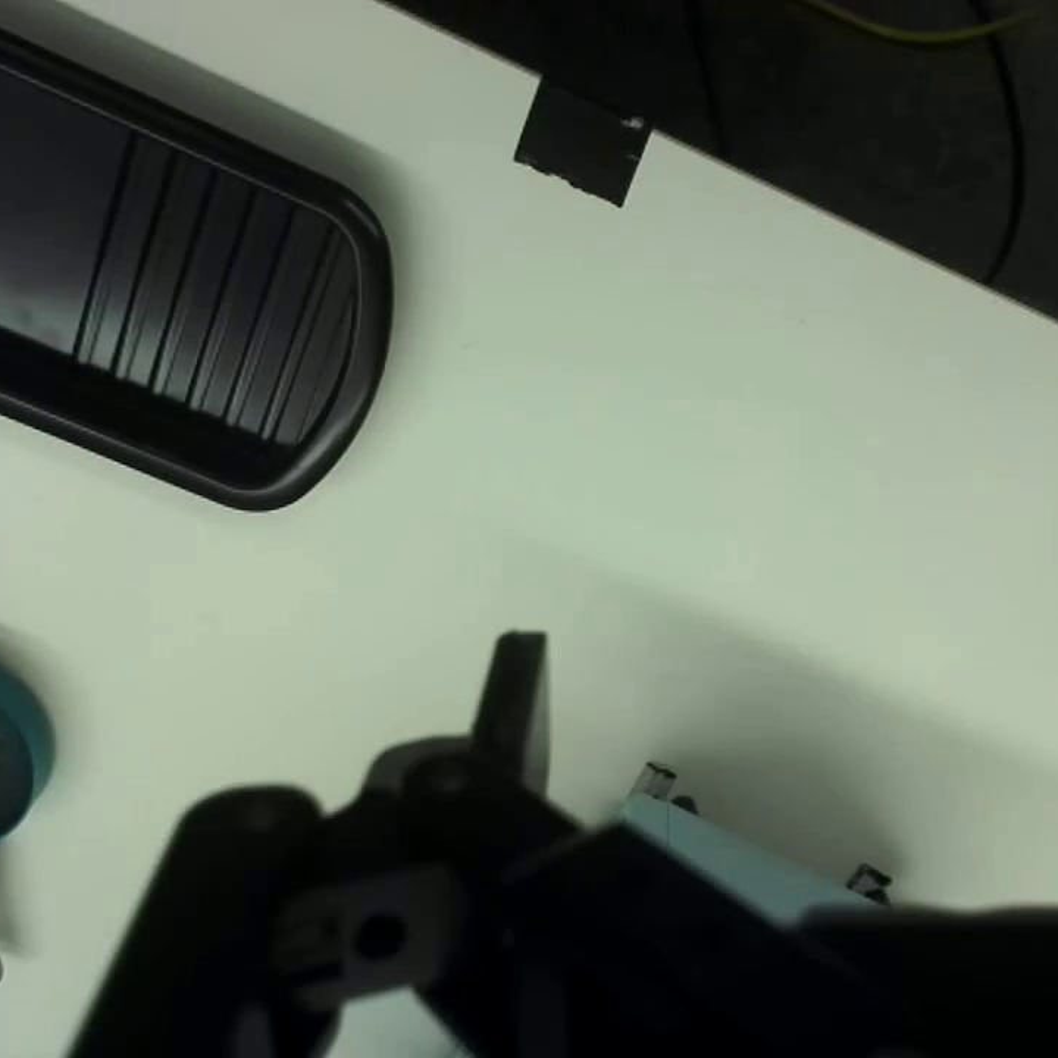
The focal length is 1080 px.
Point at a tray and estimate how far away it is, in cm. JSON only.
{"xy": [41, 244], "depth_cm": 46.7}
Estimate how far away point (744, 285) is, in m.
0.469
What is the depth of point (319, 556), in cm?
52.4
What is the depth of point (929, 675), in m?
0.539
